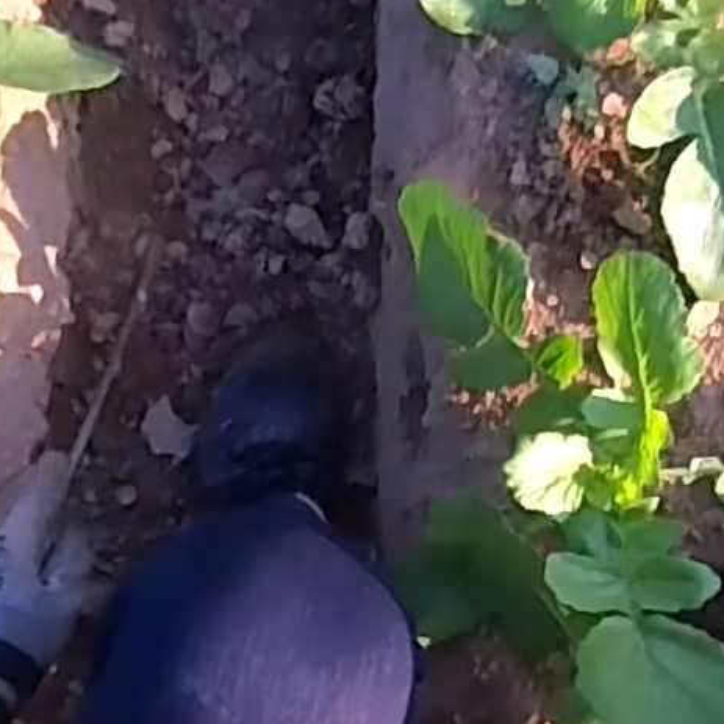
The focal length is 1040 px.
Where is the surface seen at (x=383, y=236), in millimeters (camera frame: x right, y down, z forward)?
(15, -83, 689)

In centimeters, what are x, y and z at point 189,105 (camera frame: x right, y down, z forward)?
(-11.8, -17.6, 72.3)

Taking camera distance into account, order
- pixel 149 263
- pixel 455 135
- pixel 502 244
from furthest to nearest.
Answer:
pixel 149 263, pixel 455 135, pixel 502 244

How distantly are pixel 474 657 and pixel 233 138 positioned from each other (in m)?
0.380

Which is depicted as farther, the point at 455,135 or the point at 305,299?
the point at 305,299

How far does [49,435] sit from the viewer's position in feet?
2.286

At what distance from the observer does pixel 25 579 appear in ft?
1.771

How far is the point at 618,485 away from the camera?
0.541m

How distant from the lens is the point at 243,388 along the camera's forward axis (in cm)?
69.3

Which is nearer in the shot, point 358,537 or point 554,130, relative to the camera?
point 554,130

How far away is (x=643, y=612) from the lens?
19.37 inches

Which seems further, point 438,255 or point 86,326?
point 86,326

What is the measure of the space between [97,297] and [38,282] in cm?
3.9

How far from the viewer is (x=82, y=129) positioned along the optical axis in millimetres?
718

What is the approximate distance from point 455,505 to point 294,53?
345 mm

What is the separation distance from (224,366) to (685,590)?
35.1 centimetres

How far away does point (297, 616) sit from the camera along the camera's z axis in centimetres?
29.4

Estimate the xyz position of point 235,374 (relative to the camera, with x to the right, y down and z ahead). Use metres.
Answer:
(-0.085, 0.008, 0.702)

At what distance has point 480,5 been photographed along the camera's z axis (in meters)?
0.575

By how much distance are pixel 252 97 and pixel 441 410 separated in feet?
0.879

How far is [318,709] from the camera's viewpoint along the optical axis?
0.286 m

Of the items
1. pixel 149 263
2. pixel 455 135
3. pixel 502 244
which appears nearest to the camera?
pixel 502 244

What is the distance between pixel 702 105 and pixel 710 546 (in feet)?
0.786
